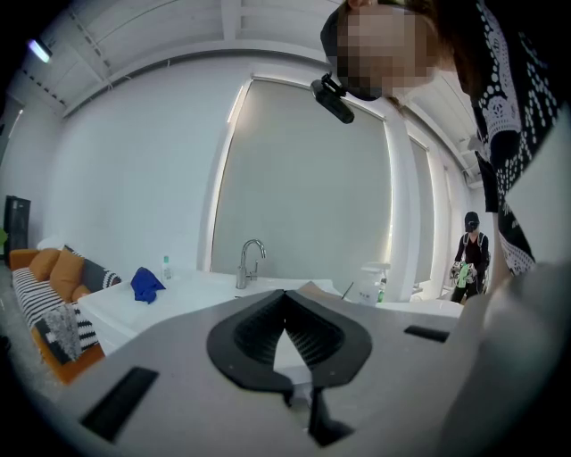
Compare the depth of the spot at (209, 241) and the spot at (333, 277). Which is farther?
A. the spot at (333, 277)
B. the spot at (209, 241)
A.
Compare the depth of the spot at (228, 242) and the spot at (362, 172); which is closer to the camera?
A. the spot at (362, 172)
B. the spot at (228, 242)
B.
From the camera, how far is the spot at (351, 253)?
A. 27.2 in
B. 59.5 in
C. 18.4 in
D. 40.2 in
D.
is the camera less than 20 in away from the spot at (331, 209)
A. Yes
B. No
B.
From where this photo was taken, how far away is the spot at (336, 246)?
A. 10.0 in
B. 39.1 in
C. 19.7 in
B.
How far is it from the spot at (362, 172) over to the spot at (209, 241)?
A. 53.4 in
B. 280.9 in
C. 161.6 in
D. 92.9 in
A.
